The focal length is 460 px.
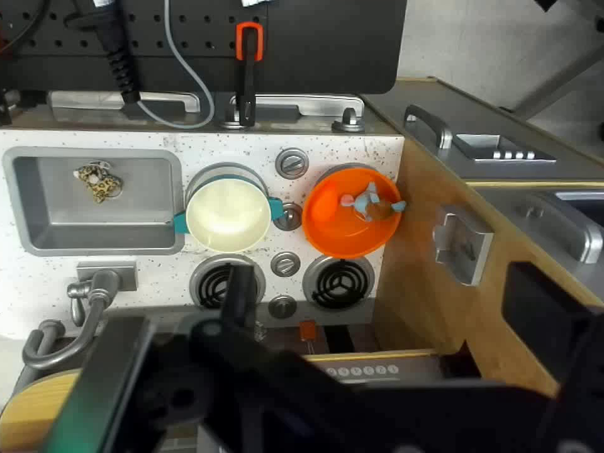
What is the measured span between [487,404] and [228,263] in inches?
28.48

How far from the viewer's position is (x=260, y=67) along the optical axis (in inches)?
20.43

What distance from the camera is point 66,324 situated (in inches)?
33.00

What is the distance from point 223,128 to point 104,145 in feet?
0.585

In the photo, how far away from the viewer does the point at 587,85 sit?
1.227m

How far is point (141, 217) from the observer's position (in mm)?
823

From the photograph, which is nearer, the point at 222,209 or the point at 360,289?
the point at 222,209

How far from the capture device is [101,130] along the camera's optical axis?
69.1 centimetres

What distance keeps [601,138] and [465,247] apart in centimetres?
103.2

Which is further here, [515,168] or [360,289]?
[360,289]

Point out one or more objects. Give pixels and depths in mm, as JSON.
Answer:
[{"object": "stove", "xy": [279, 241], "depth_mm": 780}, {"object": "wooden side wall", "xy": [405, 264], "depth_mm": 732}, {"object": "sink", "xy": [90, 249], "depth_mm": 776}, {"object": "orange bowl", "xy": [343, 239], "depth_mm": 738}, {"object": "faucet", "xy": [102, 296], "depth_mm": 752}, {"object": "leopard-print toy", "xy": [98, 181], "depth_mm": 787}]

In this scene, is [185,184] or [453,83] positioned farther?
[453,83]

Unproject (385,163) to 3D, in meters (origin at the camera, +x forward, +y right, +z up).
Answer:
(0.744, 0.134, 0.102)

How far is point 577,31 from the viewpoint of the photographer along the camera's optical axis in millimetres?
1178

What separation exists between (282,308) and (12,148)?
49.9cm

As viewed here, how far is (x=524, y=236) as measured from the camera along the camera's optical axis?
47.4cm

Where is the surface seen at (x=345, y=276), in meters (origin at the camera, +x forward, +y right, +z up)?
(0.810, 0.077, -0.088)

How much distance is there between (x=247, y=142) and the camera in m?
0.705
